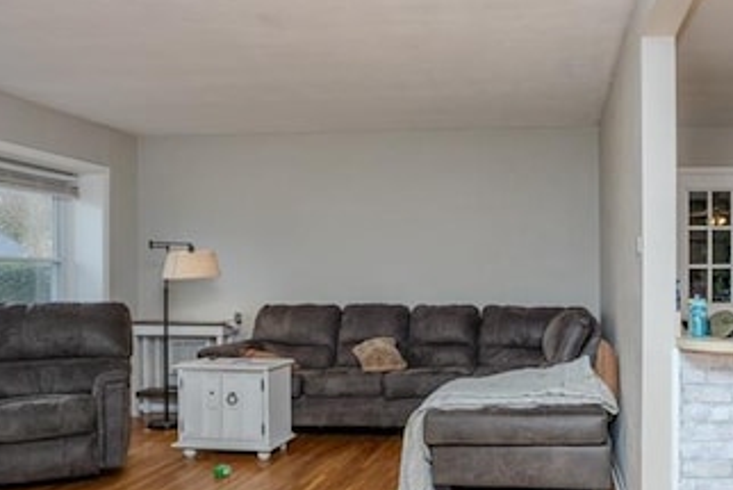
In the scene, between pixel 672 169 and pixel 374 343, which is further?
pixel 374 343

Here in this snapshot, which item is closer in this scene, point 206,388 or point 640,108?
point 640,108

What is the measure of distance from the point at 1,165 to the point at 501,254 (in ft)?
12.4

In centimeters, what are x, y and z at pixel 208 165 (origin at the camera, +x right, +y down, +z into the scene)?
(-136, -70, 675)

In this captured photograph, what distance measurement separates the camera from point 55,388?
16.1 feet

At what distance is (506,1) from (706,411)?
2073 mm

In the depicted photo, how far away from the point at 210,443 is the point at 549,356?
240 centimetres

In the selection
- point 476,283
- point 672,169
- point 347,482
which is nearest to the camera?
point 672,169

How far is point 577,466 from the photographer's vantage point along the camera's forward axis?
11.0 ft

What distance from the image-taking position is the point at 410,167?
6192mm

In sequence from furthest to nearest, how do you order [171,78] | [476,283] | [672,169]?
[476,283] > [171,78] > [672,169]

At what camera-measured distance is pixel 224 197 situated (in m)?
6.70

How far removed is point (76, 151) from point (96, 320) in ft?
5.50

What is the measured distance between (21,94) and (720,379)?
195 inches

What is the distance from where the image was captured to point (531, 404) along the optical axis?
137 inches

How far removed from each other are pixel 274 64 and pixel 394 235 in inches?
85.6

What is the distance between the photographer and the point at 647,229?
9.00 feet

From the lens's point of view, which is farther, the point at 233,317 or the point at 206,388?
the point at 233,317

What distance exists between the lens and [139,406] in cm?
638

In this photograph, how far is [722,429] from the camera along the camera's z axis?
104 inches

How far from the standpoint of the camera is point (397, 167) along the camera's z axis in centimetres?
623

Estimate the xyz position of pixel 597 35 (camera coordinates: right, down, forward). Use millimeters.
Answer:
(1234, -1114, 3547)

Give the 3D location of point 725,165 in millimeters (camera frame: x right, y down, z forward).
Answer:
(2939, -669, 5211)
